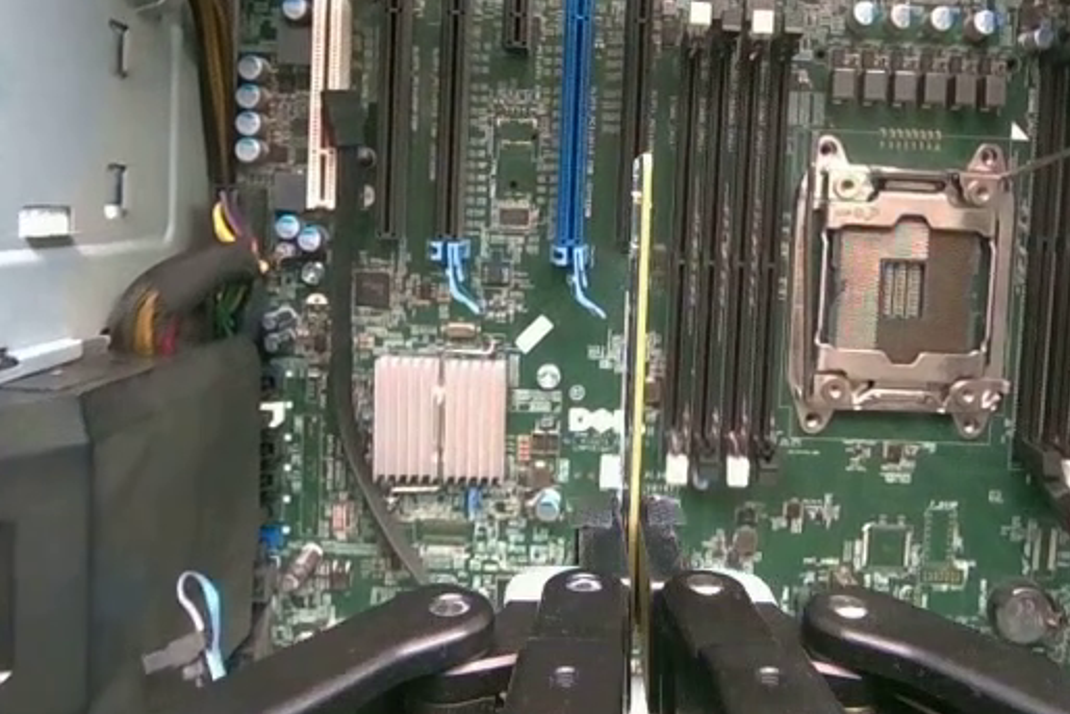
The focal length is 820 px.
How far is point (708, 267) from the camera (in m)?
0.282
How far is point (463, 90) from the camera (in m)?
0.275
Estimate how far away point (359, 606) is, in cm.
29.1
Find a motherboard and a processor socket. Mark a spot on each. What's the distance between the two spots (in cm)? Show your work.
Motherboard: at (700, 246), depth ≈ 28.2 cm
Processor socket: at (900, 250), depth ≈ 28.3 cm
Gap in the image plane ≈ 6.9 cm
Depth gap = 28.3 − 28.2 = 0.1 cm
Total distance = √(gap in the image plane² + depth gap²) = √(6.9² + 0.1²) = 6.9 cm
